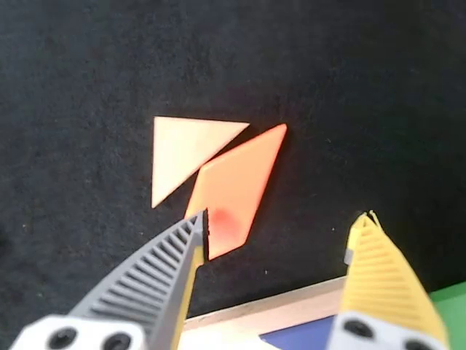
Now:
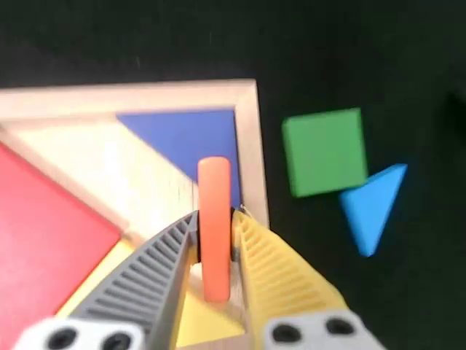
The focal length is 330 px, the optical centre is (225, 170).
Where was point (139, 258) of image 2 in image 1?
on the gripper
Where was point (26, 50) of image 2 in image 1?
hidden
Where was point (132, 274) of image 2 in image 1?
on the gripper
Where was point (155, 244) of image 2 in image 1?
on the gripper
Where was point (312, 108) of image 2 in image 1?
[463, 277]
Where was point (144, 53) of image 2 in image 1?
[268, 263]
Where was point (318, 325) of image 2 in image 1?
on the gripper
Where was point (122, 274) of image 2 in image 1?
on the gripper
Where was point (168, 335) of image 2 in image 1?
on the gripper
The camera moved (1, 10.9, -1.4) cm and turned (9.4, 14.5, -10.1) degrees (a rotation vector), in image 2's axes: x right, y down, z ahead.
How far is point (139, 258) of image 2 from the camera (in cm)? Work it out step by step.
Same point in image 1: it moves with the camera, so can't triangulate
Estimated depth ~ 10.0 cm
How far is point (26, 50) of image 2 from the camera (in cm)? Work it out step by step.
Same point in image 1: hidden, so can't triangulate
Estimated depth ~ 13.2 cm
